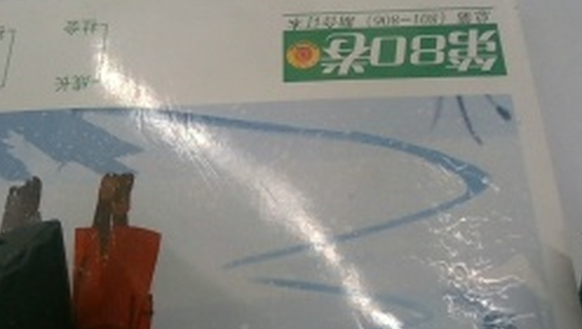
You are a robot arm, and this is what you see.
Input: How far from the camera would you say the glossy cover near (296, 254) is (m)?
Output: 0.095 m.
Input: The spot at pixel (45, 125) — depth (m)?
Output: 0.113 m.
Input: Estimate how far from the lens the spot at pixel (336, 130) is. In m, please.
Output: 0.106 m.
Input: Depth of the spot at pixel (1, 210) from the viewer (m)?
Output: 0.102 m.
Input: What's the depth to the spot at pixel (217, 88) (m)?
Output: 0.115 m.
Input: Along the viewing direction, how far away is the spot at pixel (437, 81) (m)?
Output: 0.116 m.
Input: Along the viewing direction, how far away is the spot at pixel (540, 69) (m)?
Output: 0.131 m.
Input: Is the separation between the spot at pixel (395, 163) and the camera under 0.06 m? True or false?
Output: False.
